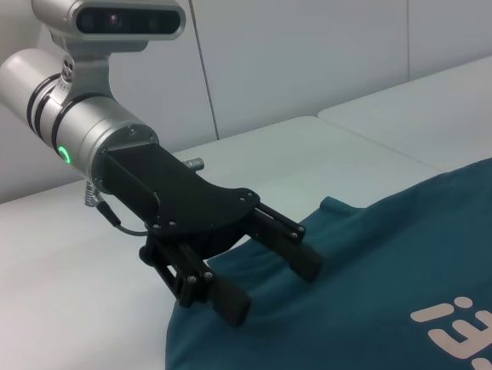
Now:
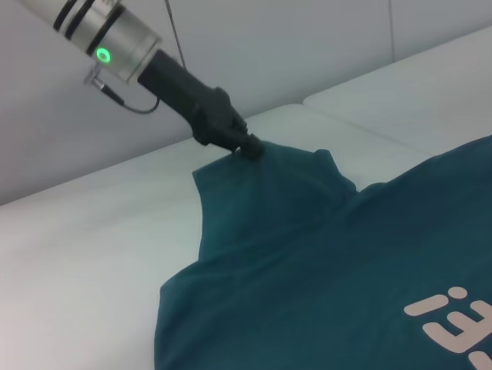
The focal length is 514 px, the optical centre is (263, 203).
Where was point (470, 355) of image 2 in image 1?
[473, 361]
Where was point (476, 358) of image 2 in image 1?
[478, 364]
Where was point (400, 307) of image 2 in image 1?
[407, 313]
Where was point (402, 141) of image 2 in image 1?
[413, 157]
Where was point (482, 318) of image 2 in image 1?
[486, 327]
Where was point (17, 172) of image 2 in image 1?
[36, 168]
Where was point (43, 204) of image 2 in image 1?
[60, 199]
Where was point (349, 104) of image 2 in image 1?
[362, 119]
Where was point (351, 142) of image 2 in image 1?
[364, 156]
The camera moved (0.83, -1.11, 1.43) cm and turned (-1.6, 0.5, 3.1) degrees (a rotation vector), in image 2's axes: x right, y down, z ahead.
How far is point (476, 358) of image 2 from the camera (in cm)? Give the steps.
In image 1: (478, 364)
Lens distortion: small
With the camera's turn undone = (478, 364) rotated by (1.6, -0.5, -3.1) degrees = (479, 336)
Shift in y = 336 - 358 = -22 px
Pixels from centre = 336 - 203 = 133 px
Depth = (focal length * move down - pixels from centre * move ahead) / shift = (514 * (-1.11) - 133 * 1.43) / (-22) = (-570.54 - 190.19) / (-22) = -760.73 / (-22) = 34.6 cm
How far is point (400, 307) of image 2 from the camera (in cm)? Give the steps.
In image 1: (407, 313)
Lens distortion: small
With the camera's turn undone = (407, 313) rotated by (1.6, -0.5, -3.1) degrees = (407, 290)
Shift in y = 290 - 307 = -17 px
Pixels from centre = 290 - 203 = 87 px
Depth = (focal length * move down - pixels from centre * move ahead) / shift = (514 * (-1.11) - 87 * 1.43) / (-17) = (-570.54 - 124.41) / (-17) = -694.95 / (-17) = 40.9 cm
